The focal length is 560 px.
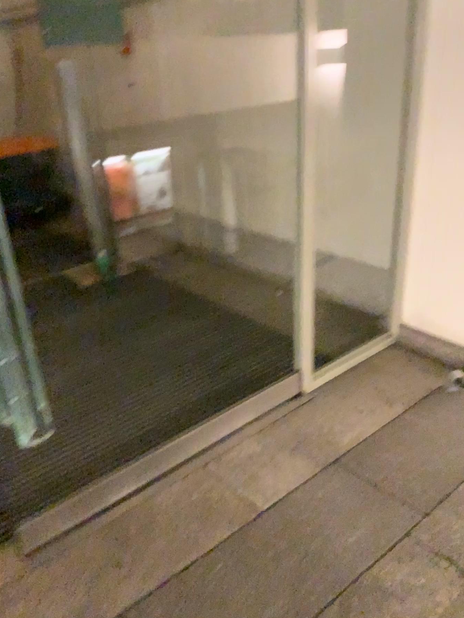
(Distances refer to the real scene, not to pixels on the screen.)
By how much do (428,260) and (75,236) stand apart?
3.02m

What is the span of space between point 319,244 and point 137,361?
119cm

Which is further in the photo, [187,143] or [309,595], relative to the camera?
[187,143]

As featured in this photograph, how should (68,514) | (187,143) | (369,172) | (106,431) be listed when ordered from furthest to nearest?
(187,143) → (369,172) → (106,431) → (68,514)

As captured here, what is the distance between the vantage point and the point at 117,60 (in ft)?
12.7

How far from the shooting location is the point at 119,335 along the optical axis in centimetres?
298

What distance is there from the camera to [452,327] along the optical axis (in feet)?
8.61

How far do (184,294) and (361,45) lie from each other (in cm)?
169

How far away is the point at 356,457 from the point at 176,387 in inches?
34.0

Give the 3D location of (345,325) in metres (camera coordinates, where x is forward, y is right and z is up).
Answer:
(2.93, 0.60, -0.09)

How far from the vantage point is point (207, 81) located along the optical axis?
11.1 feet

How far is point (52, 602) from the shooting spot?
5.09ft

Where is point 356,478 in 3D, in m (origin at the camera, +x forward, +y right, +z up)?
(1.93, 0.43, -0.59)

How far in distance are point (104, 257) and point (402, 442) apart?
7.78 ft

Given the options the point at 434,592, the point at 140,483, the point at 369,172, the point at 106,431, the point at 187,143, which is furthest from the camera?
the point at 187,143

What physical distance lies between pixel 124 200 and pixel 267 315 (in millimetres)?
1769

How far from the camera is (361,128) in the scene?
8.87 feet

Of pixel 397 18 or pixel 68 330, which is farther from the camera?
pixel 68 330

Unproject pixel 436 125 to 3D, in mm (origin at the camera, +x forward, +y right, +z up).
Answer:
(2329, 858, 770)

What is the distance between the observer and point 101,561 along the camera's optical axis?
1.67m

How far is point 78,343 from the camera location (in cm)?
290

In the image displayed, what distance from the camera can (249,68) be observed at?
3.10 meters

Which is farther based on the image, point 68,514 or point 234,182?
point 234,182
